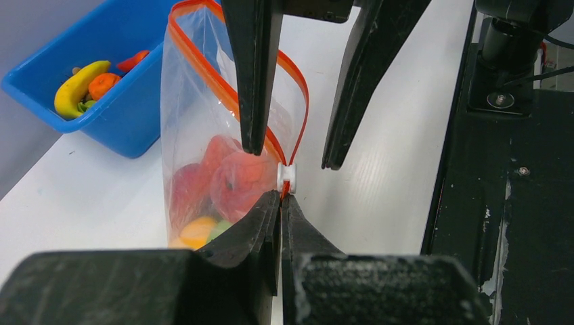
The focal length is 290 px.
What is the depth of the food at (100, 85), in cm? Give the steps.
Physical size ≈ 5.9 cm
Edges: (90, 95), (112, 74)
Size in the image = √((112 − 90)² + (95 − 74)²) = 30 px
Distance from the camera = focal length × physical size ÷ size in the image = 290 × 5.9 ÷ 30 = 57.0 cm
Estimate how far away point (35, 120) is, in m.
0.594
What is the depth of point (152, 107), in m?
0.477
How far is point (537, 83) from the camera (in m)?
0.377
